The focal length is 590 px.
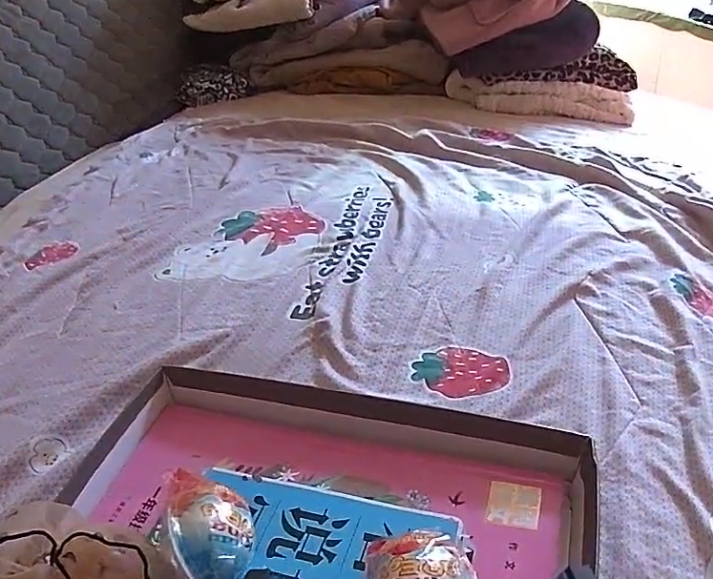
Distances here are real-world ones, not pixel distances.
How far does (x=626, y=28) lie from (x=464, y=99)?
1.741 metres

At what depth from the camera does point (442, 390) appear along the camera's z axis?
0.419 m

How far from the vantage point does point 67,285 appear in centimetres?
56.5

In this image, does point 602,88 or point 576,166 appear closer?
point 576,166

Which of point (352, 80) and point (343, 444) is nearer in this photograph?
point (343, 444)

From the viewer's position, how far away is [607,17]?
231.8 centimetres

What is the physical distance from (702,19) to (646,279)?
8.689 feet

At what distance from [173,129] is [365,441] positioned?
81.9cm

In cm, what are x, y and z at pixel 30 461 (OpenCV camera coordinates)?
(-23.7, 10.7, 36.0)

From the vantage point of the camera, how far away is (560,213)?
25.27 inches

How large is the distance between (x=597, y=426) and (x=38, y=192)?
2.792 ft

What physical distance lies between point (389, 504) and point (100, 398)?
0.236 metres

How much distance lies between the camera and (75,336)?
1.607 ft

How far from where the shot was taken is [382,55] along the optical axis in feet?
3.924

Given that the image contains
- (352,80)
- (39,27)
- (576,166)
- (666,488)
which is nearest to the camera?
(666,488)

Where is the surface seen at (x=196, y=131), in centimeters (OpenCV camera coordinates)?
(-28.0, -28.6, 97.9)

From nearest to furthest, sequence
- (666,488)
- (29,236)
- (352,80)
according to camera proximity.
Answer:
(666,488) < (29,236) < (352,80)

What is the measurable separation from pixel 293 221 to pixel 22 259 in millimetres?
331

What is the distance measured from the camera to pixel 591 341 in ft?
1.493

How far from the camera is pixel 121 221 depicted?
0.680 m

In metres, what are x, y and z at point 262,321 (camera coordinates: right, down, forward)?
(-0.079, 0.026, 0.494)

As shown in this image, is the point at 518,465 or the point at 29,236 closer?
the point at 518,465

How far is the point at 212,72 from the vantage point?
4.196ft
